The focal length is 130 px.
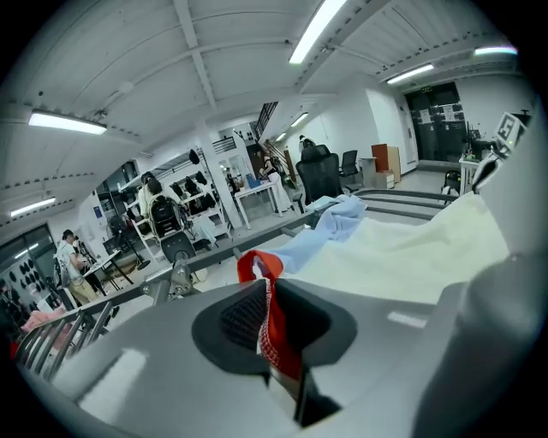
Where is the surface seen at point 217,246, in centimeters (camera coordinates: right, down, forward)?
(-98.0, 57.4, 232.0)

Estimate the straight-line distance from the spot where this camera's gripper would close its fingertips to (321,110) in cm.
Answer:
522.8

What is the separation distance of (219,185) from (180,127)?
1.645 m

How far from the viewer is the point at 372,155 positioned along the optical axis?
2525 millimetres

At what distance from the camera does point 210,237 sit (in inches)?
63.29

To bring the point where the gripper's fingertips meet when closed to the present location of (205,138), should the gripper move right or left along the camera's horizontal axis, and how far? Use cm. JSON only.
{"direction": "left", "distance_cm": 140.6}

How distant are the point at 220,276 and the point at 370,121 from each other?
438.4cm

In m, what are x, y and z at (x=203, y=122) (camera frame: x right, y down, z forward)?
(-1.435, -2.072, 2.288)

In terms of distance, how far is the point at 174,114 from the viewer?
1959 mm

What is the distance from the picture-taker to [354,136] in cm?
282.9

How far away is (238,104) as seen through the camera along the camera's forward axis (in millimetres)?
2301

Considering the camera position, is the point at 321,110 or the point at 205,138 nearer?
the point at 205,138

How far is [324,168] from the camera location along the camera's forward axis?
140.4cm

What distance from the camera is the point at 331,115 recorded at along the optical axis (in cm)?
319.4

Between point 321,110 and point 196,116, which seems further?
point 321,110

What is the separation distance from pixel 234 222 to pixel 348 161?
313.9cm

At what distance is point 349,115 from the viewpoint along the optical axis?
8.640ft

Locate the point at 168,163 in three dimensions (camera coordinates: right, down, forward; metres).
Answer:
(-2.005, -1.059, 2.089)

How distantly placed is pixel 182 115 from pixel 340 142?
4.368 meters

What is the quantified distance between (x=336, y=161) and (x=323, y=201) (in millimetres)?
515

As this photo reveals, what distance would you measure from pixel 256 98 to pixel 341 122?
2.524 metres

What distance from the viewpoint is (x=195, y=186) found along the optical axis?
2.134m

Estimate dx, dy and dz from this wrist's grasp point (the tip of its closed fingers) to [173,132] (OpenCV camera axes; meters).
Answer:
(-2.157, -1.967, 2.093)
